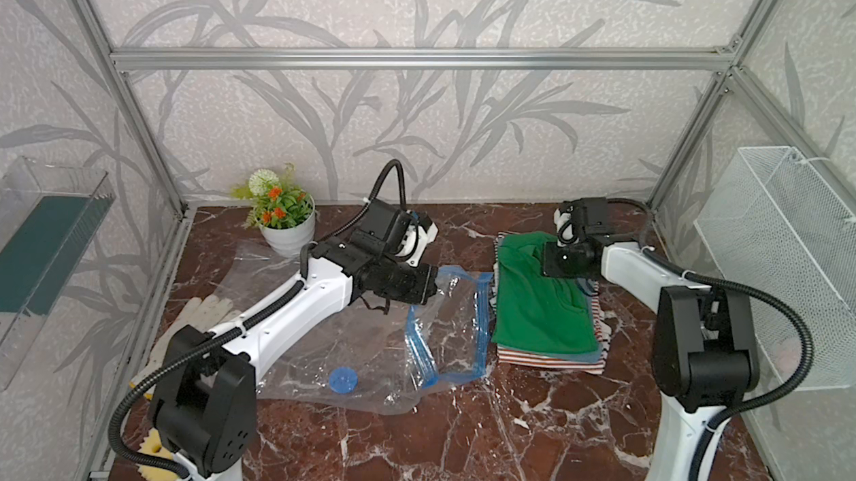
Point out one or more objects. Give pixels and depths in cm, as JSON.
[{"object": "white pot with plant", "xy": [284, 215], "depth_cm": 101.2}]
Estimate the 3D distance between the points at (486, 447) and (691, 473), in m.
0.33
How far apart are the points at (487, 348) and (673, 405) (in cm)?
39.0
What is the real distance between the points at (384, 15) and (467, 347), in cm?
64.7
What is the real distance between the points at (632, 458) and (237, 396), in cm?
70.8
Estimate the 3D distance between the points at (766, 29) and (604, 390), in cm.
71.7
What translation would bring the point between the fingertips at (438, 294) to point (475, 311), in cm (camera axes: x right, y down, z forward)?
8.0, 4.1, 10.3
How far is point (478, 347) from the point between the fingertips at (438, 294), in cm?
16.8
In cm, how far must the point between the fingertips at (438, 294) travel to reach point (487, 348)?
17.0
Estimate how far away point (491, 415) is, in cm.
90.2
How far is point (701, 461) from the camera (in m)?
0.60
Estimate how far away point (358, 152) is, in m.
1.16
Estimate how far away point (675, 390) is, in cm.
56.0
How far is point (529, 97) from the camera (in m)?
1.06
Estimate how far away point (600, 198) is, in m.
0.84
